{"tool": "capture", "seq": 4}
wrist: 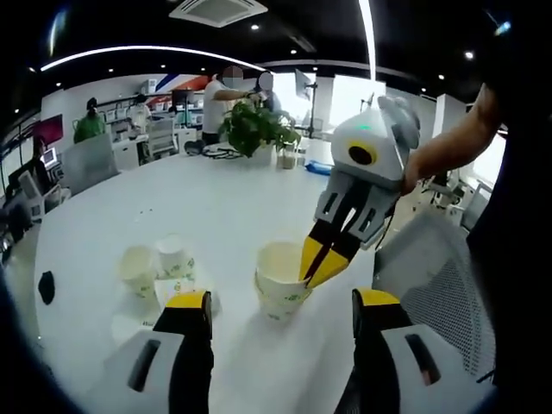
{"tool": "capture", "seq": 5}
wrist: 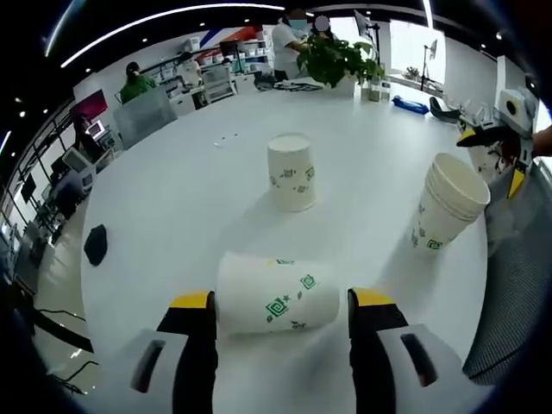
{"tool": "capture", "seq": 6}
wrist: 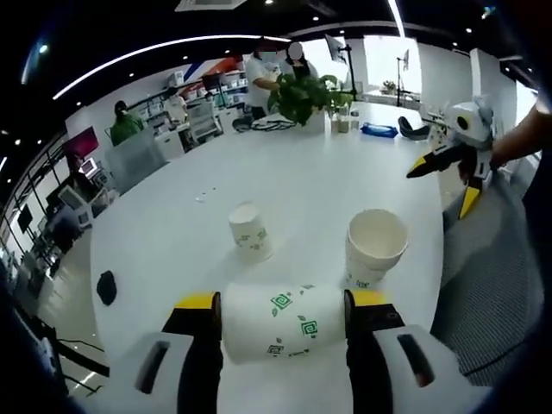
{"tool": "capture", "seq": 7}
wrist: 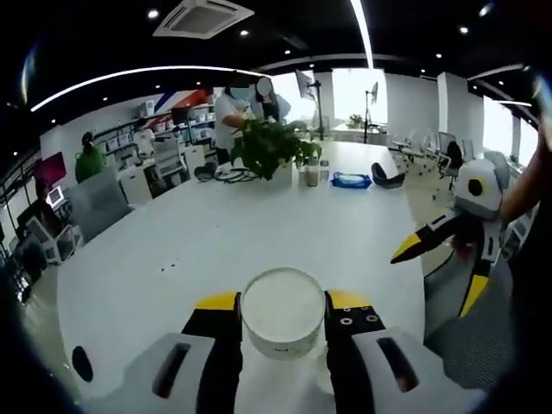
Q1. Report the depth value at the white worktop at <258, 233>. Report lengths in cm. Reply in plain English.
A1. Estimated at 52.5 cm.

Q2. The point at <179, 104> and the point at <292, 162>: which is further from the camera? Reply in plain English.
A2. The point at <179, 104>.

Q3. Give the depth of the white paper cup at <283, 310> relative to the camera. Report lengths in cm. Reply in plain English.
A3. Approximately 9.1 cm.

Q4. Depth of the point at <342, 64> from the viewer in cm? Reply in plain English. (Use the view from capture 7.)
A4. Looks like 398.6 cm.

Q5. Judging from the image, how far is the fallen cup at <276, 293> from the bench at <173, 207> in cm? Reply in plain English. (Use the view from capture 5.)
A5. That's roughly 25.8 cm.

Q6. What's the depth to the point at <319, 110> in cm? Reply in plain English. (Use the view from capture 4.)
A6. I'd say 504.9 cm.

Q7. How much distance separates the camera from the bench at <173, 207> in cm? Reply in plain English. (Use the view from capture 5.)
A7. The bench at <173, 207> sits about 27.8 cm away.

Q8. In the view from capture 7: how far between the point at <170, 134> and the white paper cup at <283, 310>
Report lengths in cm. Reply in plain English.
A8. Close to 539.0 cm.

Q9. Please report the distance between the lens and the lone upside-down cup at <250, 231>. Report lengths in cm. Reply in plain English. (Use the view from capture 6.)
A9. 27.0 cm.

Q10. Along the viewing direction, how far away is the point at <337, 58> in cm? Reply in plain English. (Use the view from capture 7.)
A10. About 370.4 cm from the camera.

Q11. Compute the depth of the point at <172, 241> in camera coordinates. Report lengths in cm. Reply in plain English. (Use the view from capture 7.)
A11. Maybe 50.8 cm.

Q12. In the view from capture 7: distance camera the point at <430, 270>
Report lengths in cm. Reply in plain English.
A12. The point at <430, 270> sits about 114.0 cm away.

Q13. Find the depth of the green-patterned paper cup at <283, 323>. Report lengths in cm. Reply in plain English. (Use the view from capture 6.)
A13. I'd estimate 9.1 cm.

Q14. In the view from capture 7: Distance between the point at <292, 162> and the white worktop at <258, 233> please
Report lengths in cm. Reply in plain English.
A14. Best guess: 40.7 cm.

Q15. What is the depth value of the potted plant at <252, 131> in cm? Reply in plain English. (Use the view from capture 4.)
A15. Approximately 72.7 cm.

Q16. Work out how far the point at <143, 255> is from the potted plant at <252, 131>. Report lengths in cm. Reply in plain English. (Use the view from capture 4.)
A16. The distance is about 65.7 cm.

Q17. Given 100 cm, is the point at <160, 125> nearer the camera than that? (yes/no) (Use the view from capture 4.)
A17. No

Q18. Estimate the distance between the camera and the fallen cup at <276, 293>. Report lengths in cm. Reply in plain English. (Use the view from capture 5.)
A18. Its depth is about 10.3 cm.

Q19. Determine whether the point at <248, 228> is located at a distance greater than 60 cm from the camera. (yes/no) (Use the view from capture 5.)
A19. No

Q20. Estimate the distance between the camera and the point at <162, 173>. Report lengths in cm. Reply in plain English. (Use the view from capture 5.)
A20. Its depth is about 37.1 cm.

